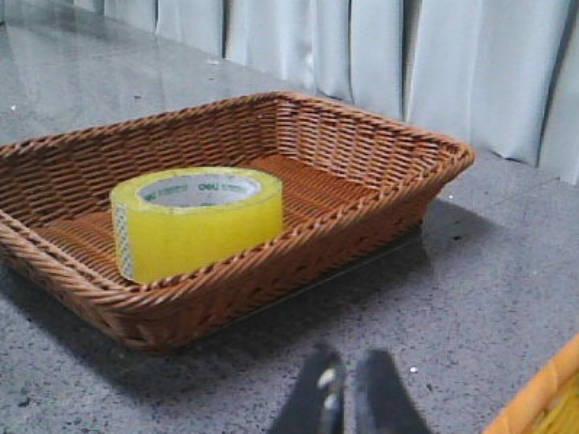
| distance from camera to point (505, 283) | 50.6 centimeters |
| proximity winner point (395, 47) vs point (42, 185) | Point (42, 185) |
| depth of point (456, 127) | 78.2 centimeters |
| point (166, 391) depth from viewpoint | 39.2 centimeters |
